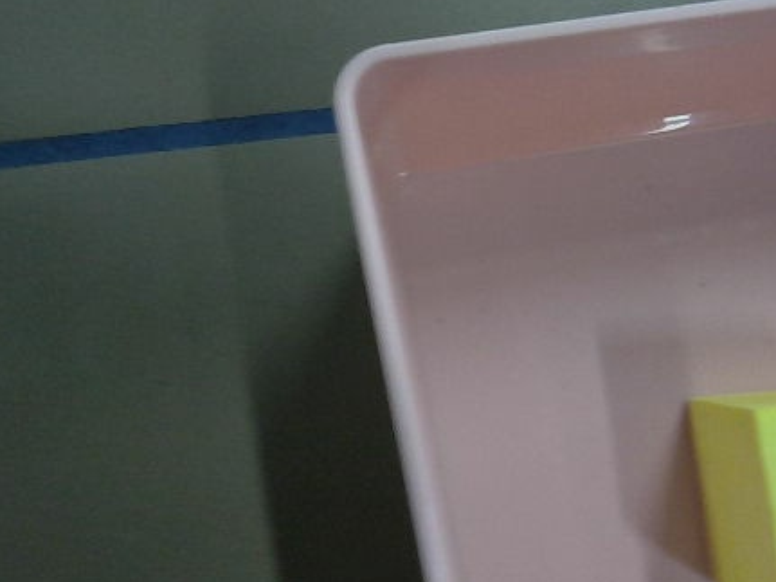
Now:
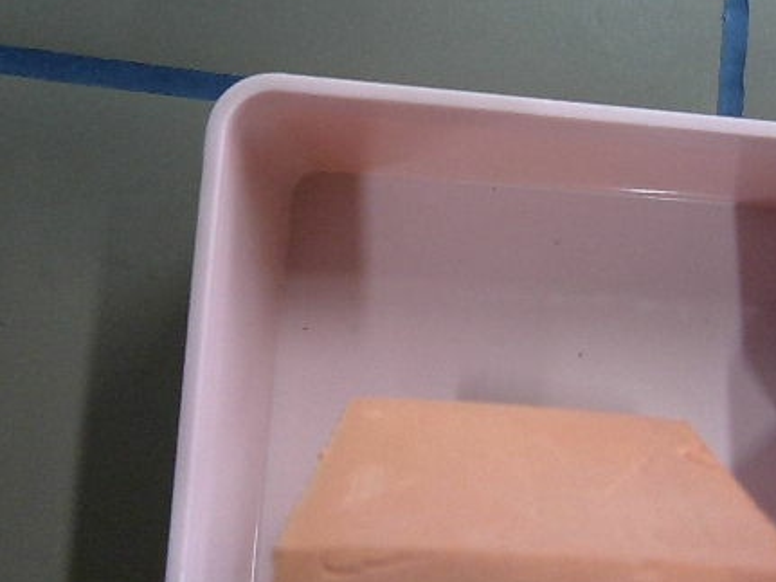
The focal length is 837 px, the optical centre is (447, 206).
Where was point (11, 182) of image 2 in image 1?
[140, 252]
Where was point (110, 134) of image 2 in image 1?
[218, 188]
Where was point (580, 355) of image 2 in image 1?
[698, 287]
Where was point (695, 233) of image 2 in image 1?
[772, 150]
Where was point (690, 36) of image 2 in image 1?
out of view
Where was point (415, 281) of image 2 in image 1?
[526, 254]
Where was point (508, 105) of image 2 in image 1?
[592, 24]
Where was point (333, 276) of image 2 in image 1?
[450, 267]
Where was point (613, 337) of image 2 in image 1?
[723, 263]
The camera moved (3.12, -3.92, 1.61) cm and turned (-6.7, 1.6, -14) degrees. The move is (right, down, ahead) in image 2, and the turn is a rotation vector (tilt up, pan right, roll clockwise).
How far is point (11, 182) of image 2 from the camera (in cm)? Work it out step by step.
Same point in image 1: (140, 252)
Lens distortion: small
Without the rotation = (140, 252) rotated by (6.7, -1.6, 14) degrees = (122, 75)
Shift in x = 122 - 11 = 111 px
Pixels from centre = 122 - 447 = -325 px
Depth = (focal length * move right - pixels from centre * move ahead) / shift = (837 * 3.12 - (-325) * 1.61) / 111 = (2611.44 - (-523.25)) / 111 = 3134.69 / 111 = 28.2 cm
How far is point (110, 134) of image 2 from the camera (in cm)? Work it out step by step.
Same point in image 1: (218, 188)
Lens distortion: small
Without the rotation = (218, 188) rotated by (6.7, -1.6, 14) degrees = (213, 31)
Shift in x = 213 - 110 = 103 px
Pixels from centre = 213 - 447 = -234 px
Depth = (focal length * move right - pixels from centre * move ahead) / shift = (837 * 3.12 - (-234) * 1.61) / 103 = (2611.44 - (-376.74)) / 103 = 2988.18 / 103 = 29.0 cm
